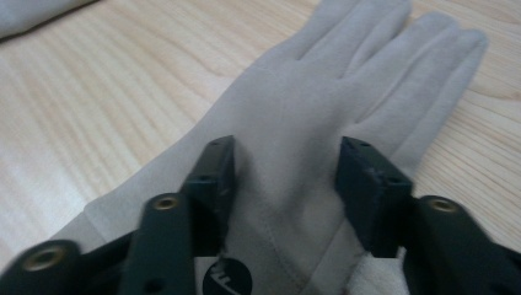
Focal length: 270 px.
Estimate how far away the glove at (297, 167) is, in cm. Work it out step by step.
True span: about 7.6 cm
Endpoints: (229, 89), (353, 232)
Apparent span = sqrt((353 - 229)^2 + (232 - 89)^2) = 189 px
Depth = focal length * true span / apparent span = 270 * 7.6 / 189 = 10.9 cm
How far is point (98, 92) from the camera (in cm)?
13.7
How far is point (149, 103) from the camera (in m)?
0.134
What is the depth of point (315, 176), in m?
0.094
